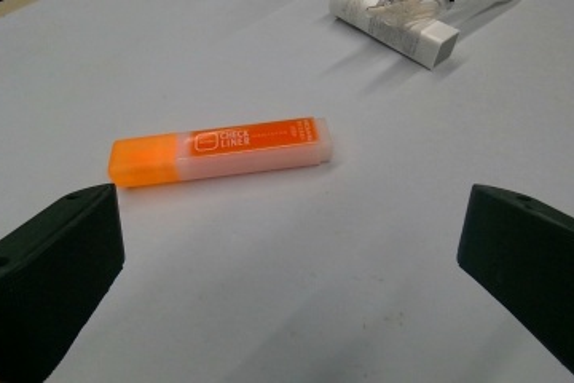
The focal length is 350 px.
Input: Give your best guess for how wide the orange highlighter is. Answer in cm. Tell me briefly.
Output: Something like 2.6 cm.
Input: Range to the orange highlighter in cm? Tell me briefly.
Output: Roughly 18.0 cm.
Input: Please tell me how long the orange highlighter is. Answer in cm. Answer in a sentence.
Output: I make the orange highlighter about 11.5 cm.
